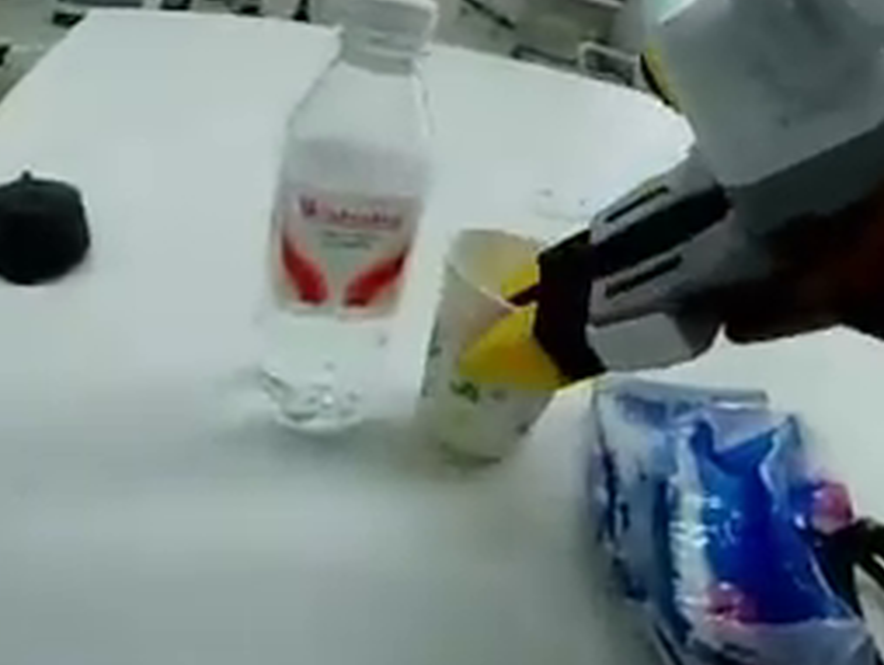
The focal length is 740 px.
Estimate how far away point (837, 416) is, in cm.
44.7
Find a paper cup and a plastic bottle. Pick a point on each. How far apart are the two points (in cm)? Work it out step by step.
Paper cup: pixel (475, 423), depth ≈ 30.8 cm
Plastic bottle: pixel (360, 134), depth ≈ 23.0 cm
Difference across the image ≈ 10.4 cm
Depth difference = 30.8 − 23.0 = 7.8 cm
Straight-line distance = √(difference across the image² + depth difference²) = √(10.4² + 7.8²) = 13.0 cm
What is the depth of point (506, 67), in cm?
99.5
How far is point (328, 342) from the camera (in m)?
0.280
